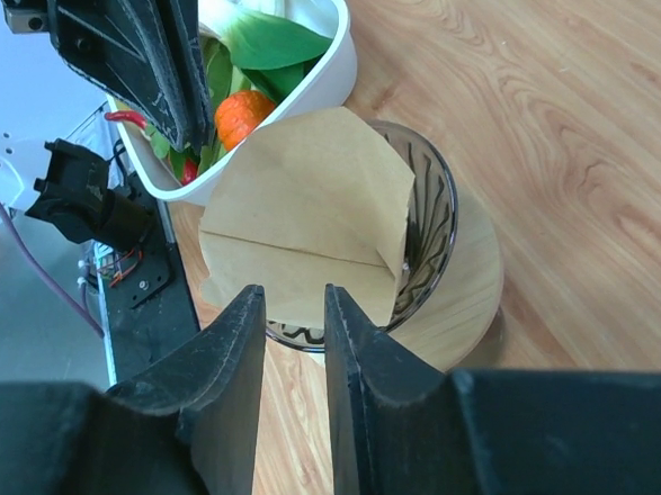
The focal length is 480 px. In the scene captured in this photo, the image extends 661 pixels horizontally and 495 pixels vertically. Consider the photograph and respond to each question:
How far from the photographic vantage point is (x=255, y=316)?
0.379 feet

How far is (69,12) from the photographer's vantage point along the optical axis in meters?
0.19

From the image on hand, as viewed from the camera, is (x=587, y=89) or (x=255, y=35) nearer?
(x=587, y=89)

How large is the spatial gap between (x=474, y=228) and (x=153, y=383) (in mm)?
195

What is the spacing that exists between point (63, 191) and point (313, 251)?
1.231ft

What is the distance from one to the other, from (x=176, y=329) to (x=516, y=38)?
0.43 m

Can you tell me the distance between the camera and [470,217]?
0.24m

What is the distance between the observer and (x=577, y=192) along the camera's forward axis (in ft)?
1.21

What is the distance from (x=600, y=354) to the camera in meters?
0.32

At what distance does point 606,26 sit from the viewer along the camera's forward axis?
0.41 meters

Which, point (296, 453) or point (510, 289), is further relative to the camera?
point (296, 453)

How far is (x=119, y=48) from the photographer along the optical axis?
196 millimetres

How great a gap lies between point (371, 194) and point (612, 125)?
0.889 feet

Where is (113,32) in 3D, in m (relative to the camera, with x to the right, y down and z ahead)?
(-0.090, -0.089, 0.190)

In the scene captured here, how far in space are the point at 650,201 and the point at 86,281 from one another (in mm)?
599

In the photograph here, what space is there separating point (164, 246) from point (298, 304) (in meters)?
0.41

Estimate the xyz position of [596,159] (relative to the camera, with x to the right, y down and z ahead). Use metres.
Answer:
(0.196, -0.066, 0.370)

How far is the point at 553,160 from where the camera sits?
0.38 meters

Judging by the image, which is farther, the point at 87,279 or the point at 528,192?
the point at 87,279

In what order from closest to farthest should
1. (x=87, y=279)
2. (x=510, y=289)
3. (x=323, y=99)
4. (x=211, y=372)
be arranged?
(x=211, y=372) < (x=510, y=289) < (x=323, y=99) < (x=87, y=279)

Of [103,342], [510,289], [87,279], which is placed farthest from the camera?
[87,279]

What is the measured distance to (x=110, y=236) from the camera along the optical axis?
0.54 metres

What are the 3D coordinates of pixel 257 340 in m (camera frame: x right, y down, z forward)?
(-0.018, 0.022, 0.117)
